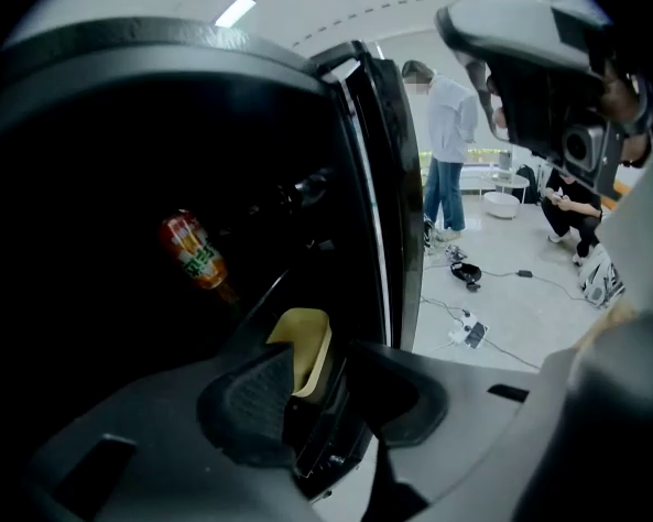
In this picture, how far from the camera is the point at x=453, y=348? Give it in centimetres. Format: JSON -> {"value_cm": 84.9}
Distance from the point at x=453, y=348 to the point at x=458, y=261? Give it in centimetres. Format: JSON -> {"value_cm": 96.2}
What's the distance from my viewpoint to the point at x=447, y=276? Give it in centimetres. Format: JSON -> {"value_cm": 134.4}
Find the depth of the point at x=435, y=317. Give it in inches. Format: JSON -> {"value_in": 42.3}
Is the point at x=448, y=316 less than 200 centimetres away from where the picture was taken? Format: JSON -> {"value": true}
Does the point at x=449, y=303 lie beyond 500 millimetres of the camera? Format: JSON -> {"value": true}
